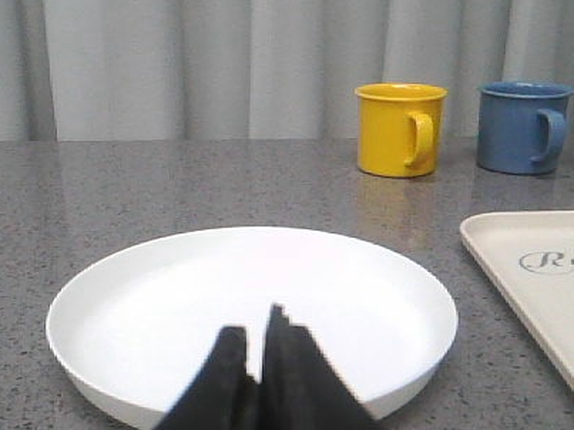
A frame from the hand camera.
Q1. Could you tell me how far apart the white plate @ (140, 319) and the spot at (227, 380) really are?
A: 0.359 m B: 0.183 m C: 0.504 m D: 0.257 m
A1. D

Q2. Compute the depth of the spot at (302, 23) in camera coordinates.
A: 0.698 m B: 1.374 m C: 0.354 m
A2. A

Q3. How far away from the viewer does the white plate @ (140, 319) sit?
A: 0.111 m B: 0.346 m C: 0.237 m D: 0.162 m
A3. B

